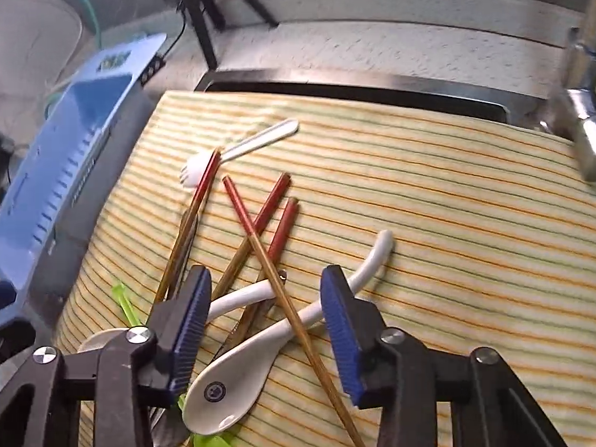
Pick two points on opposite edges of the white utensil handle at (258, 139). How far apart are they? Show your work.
True size ≈ 7.0 cm
Edge pixels: (221, 157), (298, 122)
Apparent size = √((298 - 221)² + (157 - 122)²) = 85 px
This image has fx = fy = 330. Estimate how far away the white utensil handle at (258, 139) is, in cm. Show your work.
Distance = focal length · true size / apparent size = 330 · 7.0 / 85 = 27.2 cm
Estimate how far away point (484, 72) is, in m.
0.250
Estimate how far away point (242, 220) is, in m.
0.224
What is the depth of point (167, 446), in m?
0.163
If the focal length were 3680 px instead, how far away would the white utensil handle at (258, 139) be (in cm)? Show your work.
Distance = focal length · true size / apparent size = 3680 · 7.0 / 85 = 303.1 cm
